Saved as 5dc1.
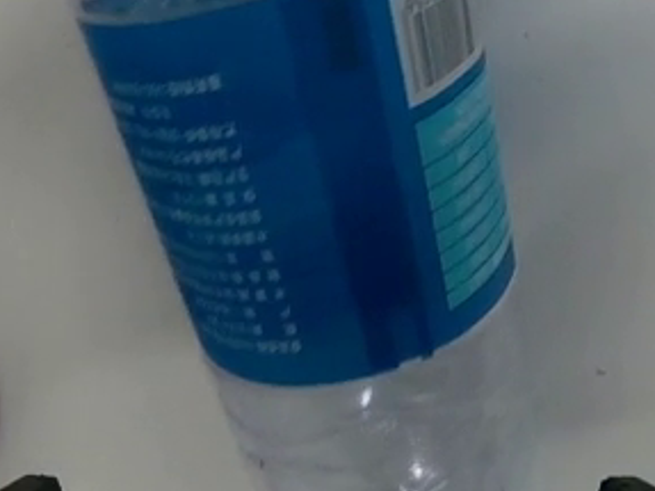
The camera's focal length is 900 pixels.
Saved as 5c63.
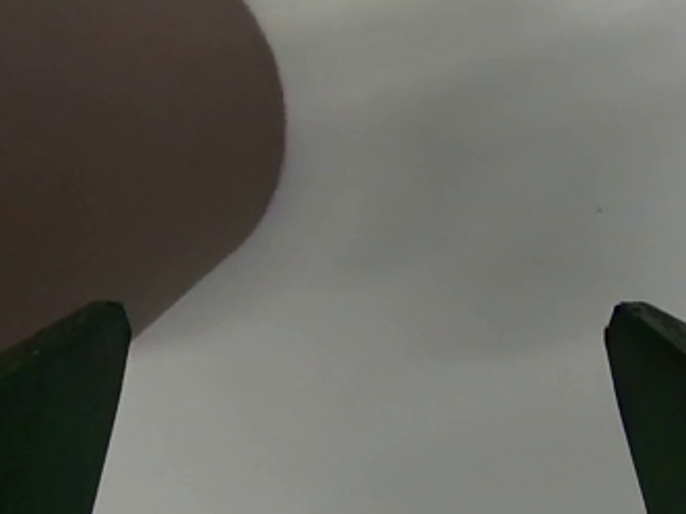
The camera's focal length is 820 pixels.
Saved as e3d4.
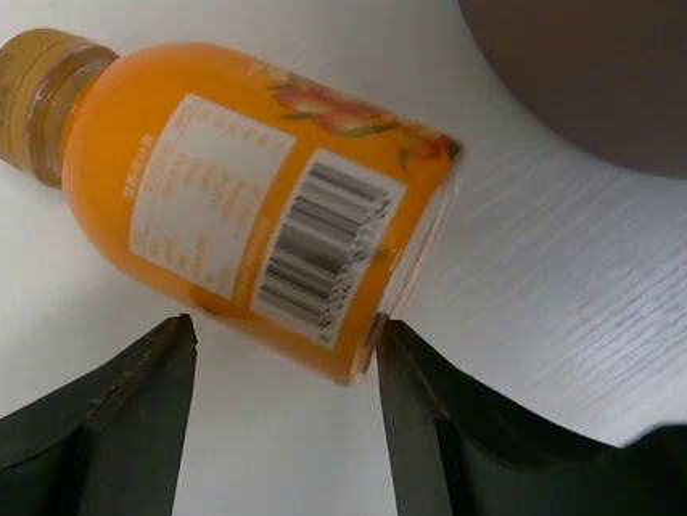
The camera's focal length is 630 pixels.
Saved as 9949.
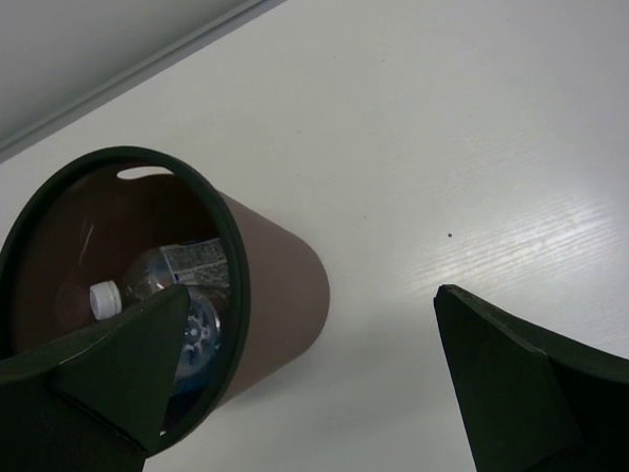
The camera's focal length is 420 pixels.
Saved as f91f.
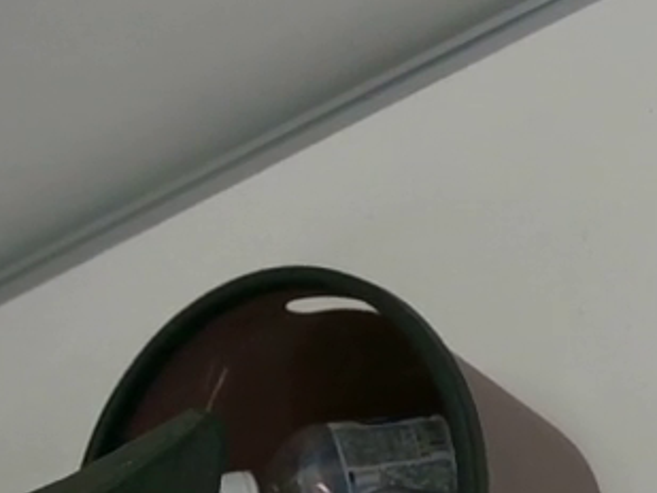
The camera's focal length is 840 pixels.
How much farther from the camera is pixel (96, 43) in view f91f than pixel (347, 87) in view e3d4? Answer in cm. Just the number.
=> 50.4
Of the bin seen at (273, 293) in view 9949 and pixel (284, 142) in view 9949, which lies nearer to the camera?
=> bin seen at (273, 293) in view 9949
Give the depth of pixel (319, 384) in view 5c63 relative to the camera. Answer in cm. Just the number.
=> 37.7
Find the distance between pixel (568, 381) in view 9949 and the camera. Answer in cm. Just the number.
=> 7.2
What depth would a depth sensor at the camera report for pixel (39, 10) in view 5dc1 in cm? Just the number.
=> 19.6
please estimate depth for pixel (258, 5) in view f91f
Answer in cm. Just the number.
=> 67.6
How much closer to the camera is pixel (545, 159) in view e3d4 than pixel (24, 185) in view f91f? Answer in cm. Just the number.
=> 64.1
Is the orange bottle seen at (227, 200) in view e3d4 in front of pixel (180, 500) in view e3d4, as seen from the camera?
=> yes
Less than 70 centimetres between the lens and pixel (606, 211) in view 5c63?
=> yes
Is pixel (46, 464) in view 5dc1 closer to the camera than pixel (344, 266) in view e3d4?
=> no
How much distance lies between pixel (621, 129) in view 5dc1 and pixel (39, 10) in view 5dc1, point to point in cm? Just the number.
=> 12.3
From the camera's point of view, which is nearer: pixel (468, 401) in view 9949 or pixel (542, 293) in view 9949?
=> pixel (468, 401) in view 9949
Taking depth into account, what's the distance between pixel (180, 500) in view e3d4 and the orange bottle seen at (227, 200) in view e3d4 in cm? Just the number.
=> 12.8
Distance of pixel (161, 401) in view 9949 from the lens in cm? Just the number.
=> 12.4
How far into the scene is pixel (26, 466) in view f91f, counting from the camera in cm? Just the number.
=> 77.5
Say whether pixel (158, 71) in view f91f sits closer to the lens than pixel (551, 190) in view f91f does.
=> no
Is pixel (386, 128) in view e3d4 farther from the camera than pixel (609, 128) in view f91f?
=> no
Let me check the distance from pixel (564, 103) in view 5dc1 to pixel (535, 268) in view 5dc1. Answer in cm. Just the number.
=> 3.9
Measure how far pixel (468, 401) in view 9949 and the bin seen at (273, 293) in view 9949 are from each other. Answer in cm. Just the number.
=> 21.0
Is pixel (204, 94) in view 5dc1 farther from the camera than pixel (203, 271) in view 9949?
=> no
